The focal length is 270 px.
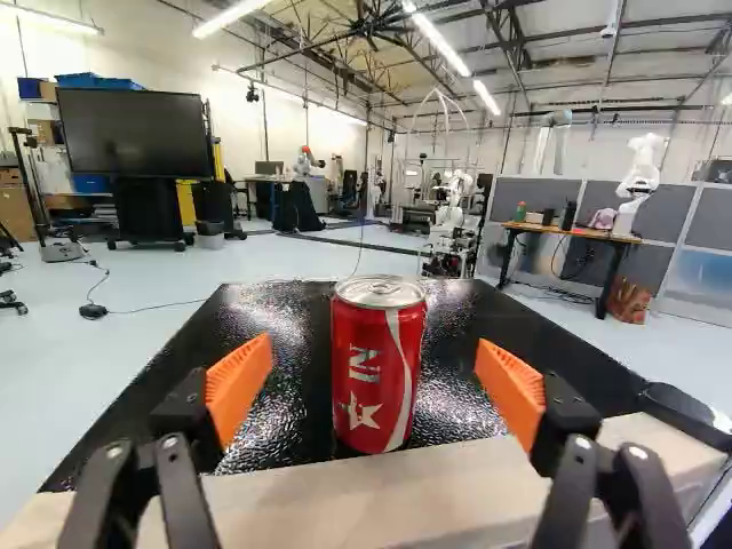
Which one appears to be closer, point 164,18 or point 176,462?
point 176,462

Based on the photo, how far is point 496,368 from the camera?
15.9 cm

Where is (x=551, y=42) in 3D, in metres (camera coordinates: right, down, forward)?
(3.854, -5.372, 5.825)

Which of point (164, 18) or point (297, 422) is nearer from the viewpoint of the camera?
point (297, 422)

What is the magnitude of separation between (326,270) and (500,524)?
3168mm

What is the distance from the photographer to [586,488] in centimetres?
9.0

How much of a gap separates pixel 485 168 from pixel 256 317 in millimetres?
7809

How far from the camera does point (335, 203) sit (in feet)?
26.881

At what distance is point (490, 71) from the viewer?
6898mm

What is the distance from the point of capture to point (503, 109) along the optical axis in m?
7.114

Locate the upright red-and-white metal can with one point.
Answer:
(378, 372)

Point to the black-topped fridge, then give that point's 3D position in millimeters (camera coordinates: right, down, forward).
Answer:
(280, 418), at (-80, 110, 229)

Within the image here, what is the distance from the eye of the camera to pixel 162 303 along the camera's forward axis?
212.2 centimetres

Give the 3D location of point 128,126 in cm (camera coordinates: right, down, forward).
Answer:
(-267.6, -174.1, 288.3)

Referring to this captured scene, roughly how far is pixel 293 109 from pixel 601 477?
27.048ft

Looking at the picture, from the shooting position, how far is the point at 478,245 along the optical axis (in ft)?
10.382

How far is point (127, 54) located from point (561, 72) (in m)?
8.887

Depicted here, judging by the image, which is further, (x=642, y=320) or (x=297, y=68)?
(x=297, y=68)

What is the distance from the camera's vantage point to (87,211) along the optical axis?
4037 mm
